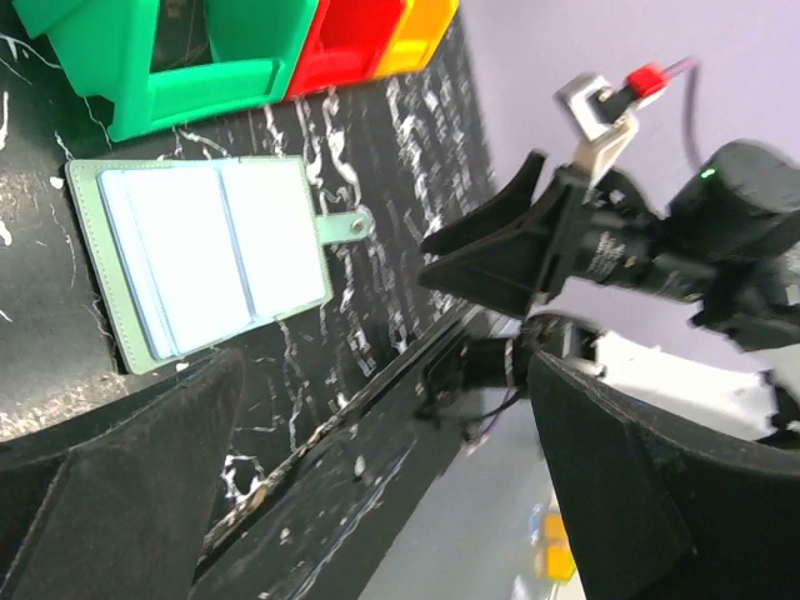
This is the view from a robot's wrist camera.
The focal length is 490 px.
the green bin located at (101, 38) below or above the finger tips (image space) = above
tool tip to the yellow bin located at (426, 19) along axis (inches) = 15
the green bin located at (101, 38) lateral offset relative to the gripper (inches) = left by 4
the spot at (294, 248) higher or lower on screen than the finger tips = higher
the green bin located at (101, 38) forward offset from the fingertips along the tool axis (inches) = 5
